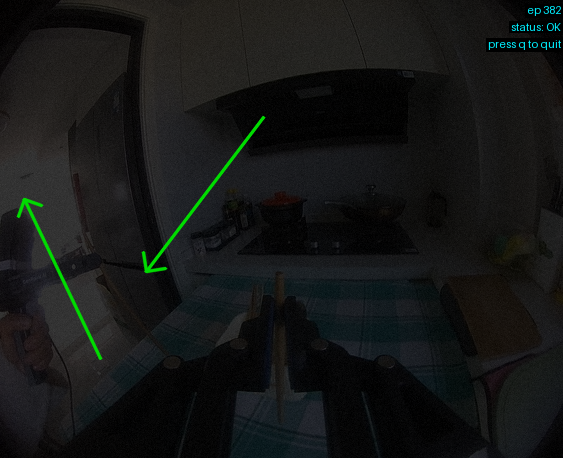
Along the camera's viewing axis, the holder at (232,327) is 40 centimeters out.
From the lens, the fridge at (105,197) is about 94 centimeters away.
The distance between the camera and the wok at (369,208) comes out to 77 centimeters.
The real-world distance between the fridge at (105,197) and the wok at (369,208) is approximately 138 centimeters.
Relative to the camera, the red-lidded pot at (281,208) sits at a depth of 96 centimeters.
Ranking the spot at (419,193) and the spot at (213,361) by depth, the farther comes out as the spot at (419,193).
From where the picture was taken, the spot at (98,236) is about 113 centimeters away.
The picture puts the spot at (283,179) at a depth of 125 centimeters.
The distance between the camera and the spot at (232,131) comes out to 124 centimeters.
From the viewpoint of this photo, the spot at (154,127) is 72 centimeters away.
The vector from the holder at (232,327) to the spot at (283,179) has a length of 102 centimeters.
